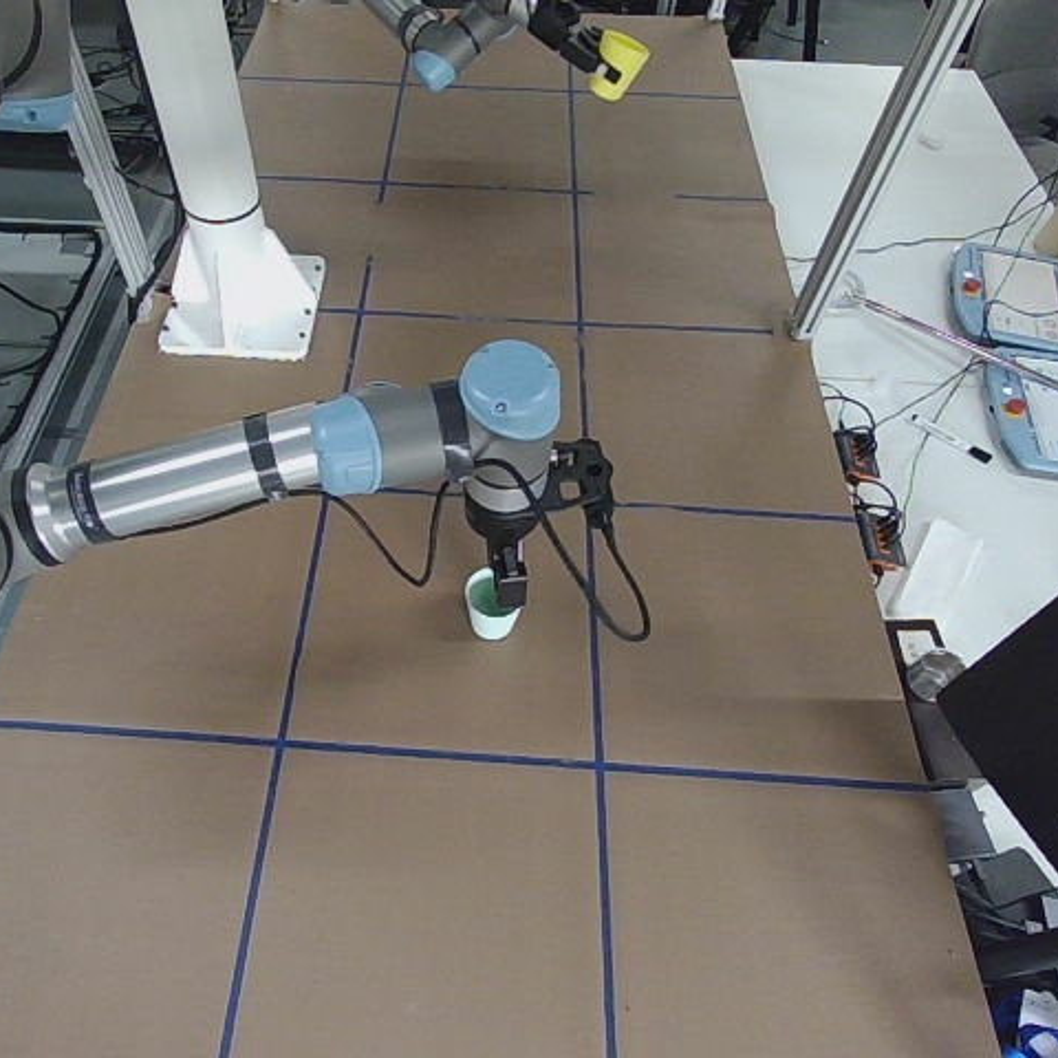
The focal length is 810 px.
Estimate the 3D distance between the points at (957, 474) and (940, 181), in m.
0.915
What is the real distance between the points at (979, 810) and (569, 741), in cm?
54.6
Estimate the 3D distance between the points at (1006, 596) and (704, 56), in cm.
151.9
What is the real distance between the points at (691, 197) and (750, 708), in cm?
112.1
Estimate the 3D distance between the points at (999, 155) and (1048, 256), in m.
0.412
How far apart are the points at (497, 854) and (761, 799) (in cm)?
32.8
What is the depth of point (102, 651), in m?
1.094
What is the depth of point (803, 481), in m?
1.263
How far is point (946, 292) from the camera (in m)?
1.654
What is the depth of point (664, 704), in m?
1.056
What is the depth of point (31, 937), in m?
0.897
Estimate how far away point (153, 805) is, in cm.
97.9
